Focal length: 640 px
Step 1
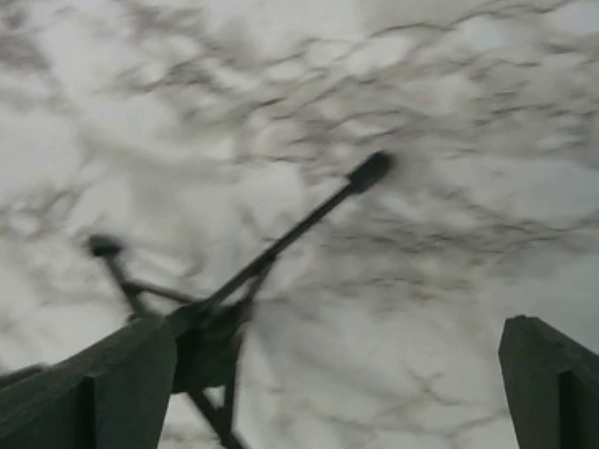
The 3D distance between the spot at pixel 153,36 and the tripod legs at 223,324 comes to 0.16 metres.
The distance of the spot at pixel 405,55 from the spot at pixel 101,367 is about 0.20 metres.
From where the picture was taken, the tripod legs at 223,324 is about 0.30 metres away.
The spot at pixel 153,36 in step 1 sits 0.35 metres from the camera.
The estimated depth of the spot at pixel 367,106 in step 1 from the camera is 0.28 metres.
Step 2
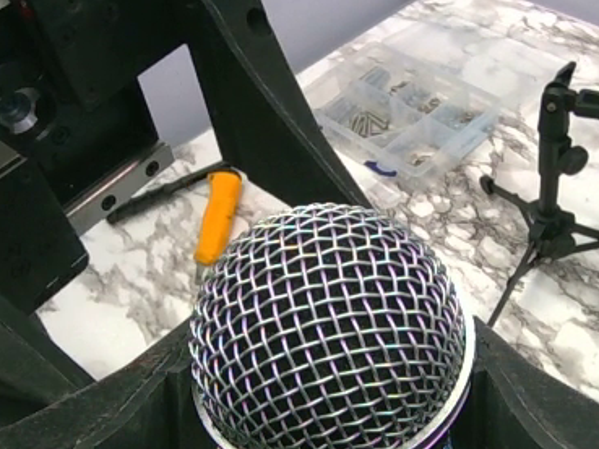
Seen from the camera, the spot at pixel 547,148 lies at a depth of 0.44 metres.
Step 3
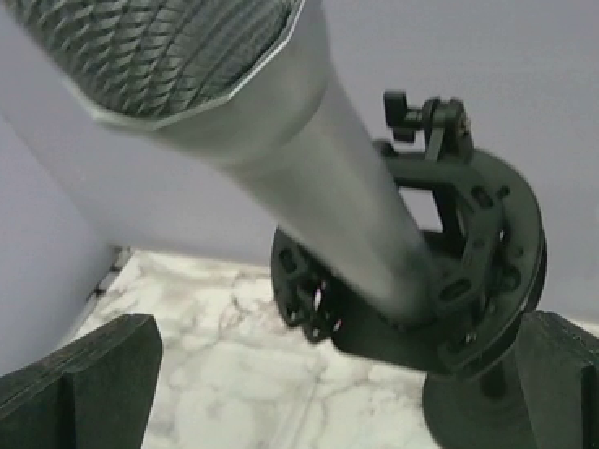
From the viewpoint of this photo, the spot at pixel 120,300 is 0.66 metres away.
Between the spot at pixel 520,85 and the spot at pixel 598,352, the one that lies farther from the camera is the spot at pixel 520,85.
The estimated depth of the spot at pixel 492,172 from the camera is 0.23 metres.
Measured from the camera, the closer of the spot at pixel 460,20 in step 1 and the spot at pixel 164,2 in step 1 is the spot at pixel 460,20 in step 1.
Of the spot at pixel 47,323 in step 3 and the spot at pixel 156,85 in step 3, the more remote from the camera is the spot at pixel 47,323 in step 3.
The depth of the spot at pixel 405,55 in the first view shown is 0.27 metres.
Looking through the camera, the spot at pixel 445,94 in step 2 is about 0.71 metres away.
